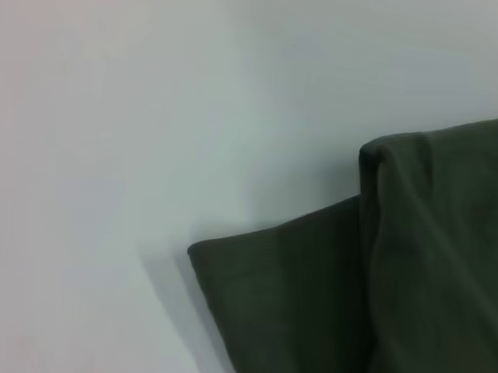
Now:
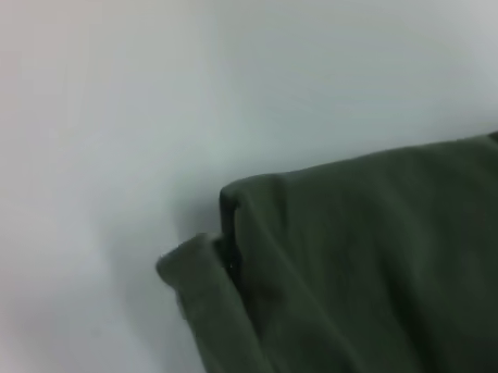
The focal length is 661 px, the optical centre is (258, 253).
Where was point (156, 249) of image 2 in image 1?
[295, 203]
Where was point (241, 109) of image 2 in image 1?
[376, 73]
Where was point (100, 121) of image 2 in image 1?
[242, 79]
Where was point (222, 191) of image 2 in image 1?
[362, 149]
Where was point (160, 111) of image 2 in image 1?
[298, 72]
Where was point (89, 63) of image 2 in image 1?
[231, 24]
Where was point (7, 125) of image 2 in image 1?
[156, 79]
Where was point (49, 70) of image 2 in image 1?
[194, 29]
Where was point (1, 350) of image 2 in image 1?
[152, 289]
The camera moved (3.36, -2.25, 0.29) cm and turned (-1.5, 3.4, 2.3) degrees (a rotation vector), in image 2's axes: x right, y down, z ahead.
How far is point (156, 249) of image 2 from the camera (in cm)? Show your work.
Match in image 1: (295, 203)
Lens distortion: small
With the camera's turn undone = (295, 203) rotated by (1.5, -3.4, -2.3) degrees = (253, 185)
Disparity in x = 253 − 156 = 97 px
Pixels from centre = 253 − 258 = -5 px
Depth = (focal length × move right − pixels from centre × move ahead) ÷ disparity = (661 × 3.36 − (-5) × 0.29) ÷ 97 = (2220.96 − (-1.45)) ÷ 97 = 2222.41 ÷ 97 = 22.9 cm
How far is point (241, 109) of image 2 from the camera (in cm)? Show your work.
Match in image 1: (376, 73)
Lens distortion: small
With the camera's turn undone = (376, 73) rotated by (1.5, -3.4, -2.3) degrees = (329, 52)
Disparity in x = 329 − 241 = 88 px
Pixels from centre = 329 − 258 = 71 px
Depth = (focal length × move right − pixels from centre × move ahead) ÷ disparity = (661 × 3.36 − 71 × 0.29) ÷ 88 = (2220.96 − 20.59) ÷ 88 = 2200.37 ÷ 88 = 25.0 cm
